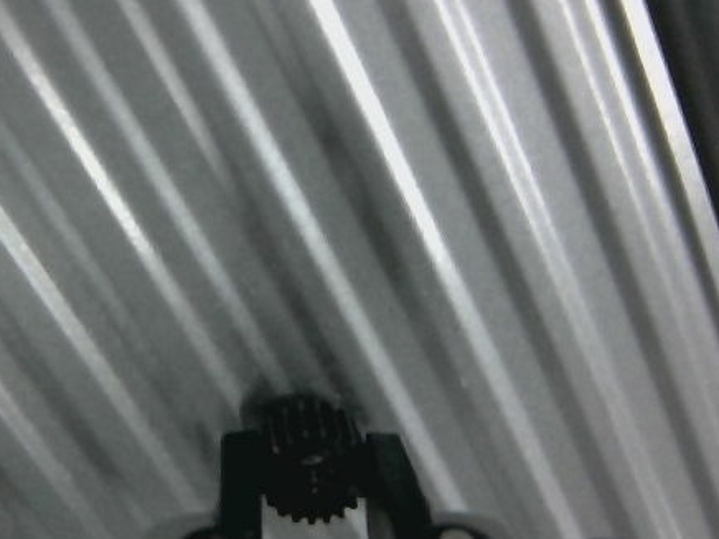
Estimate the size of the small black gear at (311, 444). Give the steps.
Physical size ≈ 2.4 cm
Edge pixels: (311, 396), (311, 521)
Size in the image = 521 − 396 = 125 px
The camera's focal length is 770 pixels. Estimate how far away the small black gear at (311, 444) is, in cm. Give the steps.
Distance = focal length × physical size / size in the image = 770 × 2.4 / 125 = 14.8 cm
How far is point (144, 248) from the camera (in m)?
0.15
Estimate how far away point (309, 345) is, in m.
0.15
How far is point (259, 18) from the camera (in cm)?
13.4
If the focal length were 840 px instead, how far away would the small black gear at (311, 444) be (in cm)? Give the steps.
Distance = focal length × physical size / size in the image = 840 × 2.4 / 125 = 16.1 cm
